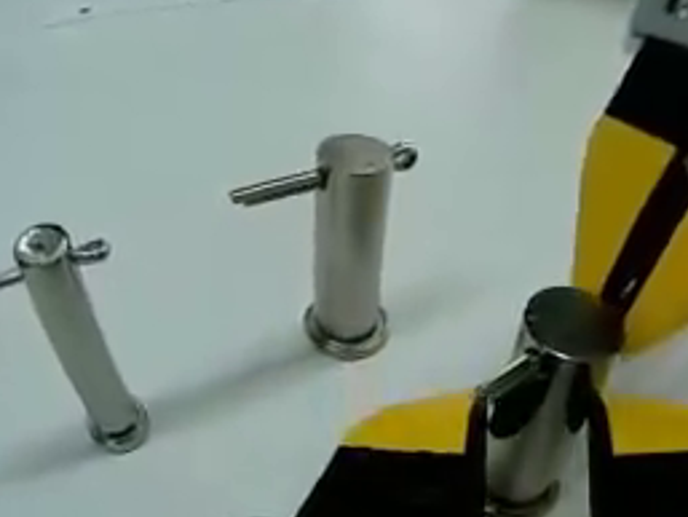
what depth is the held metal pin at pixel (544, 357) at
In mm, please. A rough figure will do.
96 millimeters
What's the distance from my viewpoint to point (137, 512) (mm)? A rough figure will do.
129 millimeters
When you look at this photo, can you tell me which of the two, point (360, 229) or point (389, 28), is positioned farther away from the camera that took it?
point (389, 28)
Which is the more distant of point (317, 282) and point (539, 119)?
point (539, 119)
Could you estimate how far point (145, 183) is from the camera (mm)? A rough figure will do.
235 millimeters
